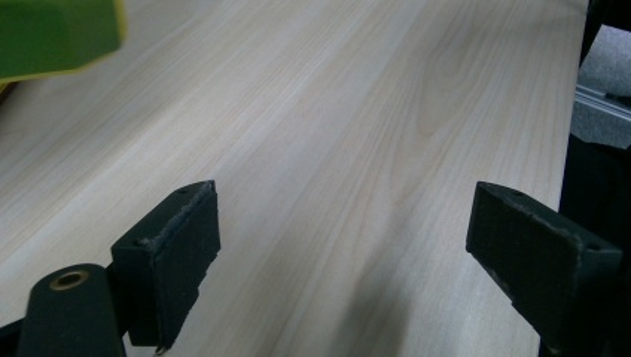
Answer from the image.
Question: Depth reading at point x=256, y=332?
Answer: I'd say 11.5 cm.

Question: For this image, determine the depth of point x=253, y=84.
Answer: 17.6 cm, roughly.

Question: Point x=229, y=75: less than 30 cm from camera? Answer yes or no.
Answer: Yes

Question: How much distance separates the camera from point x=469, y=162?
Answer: It's about 15.9 cm away.

